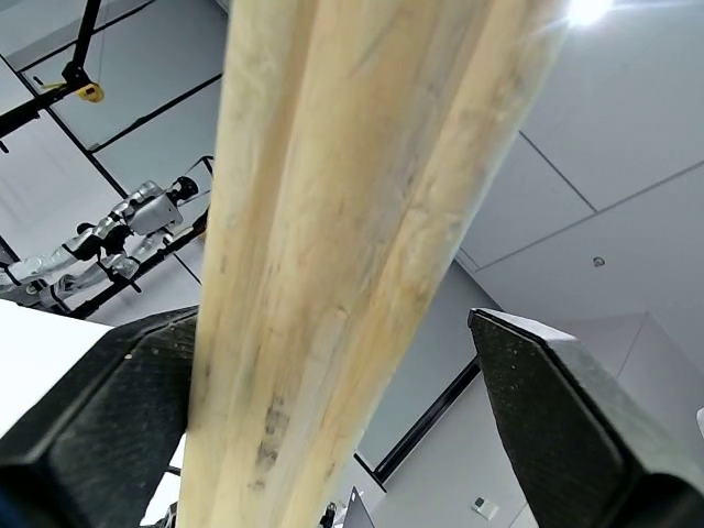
How far does the spot at pixel column 298, row 436 sit from the spot at pixel column 129, row 439 (centimetres)? Return JSON. -> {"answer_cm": 3.2}
How far away does the spot at pixel column 172, row 362 sit from the point where this was shot (centimetres)? Return JSON. -> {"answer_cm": 7.4}
Find the distance between the spot at pixel column 564, row 399 and the camera. Measure in centimetres. Return JSON. -> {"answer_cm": 5.9}
what's the real distance the spot at pixel column 142, row 344 to the spot at pixel column 172, row 362
Measure in centimetres. Return JSON. -> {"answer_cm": 0.9}
distance the spot at pixel column 564, row 399 and the spot at pixel column 243, row 265
Measure in centimetres. Return JSON. -> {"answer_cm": 6.3}
What distance separates the spot at pixel column 142, row 344 from the camera (centimetres)? Return JSON. -> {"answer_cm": 6.7}
Camera distance of the spot at pixel column 129, row 439 (centimetres)? Return JSON. -> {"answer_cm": 5.9}
